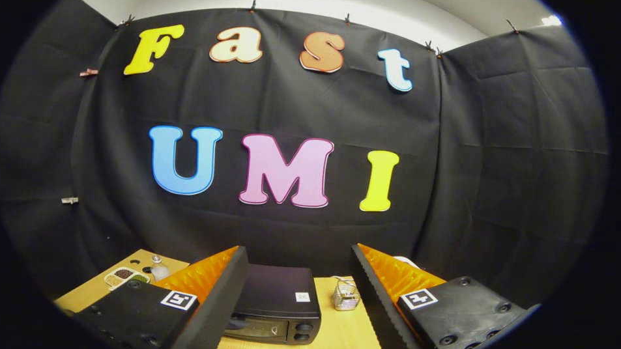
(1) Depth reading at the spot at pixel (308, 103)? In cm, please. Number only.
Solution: 80.7
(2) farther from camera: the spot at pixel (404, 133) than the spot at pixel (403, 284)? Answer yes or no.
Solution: yes
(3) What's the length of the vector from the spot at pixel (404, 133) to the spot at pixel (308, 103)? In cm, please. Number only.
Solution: 46.8
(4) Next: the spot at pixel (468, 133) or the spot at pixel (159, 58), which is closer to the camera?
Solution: spot at pixel (159, 58)
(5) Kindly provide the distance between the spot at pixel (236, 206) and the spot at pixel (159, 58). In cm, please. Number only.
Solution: 86.7
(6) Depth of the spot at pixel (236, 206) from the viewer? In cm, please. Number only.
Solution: 79.1
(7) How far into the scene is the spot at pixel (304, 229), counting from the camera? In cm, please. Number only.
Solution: 84.1
